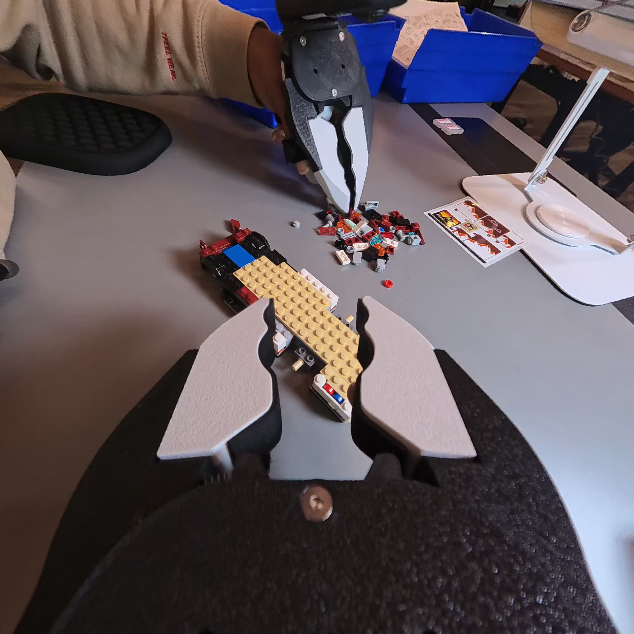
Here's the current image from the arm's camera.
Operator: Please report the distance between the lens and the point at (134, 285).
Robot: approximately 21.7 cm
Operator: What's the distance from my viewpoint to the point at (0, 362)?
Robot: approximately 17.2 cm
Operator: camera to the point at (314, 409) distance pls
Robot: approximately 18.1 cm
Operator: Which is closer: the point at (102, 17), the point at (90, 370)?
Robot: the point at (90, 370)
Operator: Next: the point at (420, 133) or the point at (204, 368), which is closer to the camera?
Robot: the point at (204, 368)
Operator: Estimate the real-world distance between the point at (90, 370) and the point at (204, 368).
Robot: approximately 14.8 cm
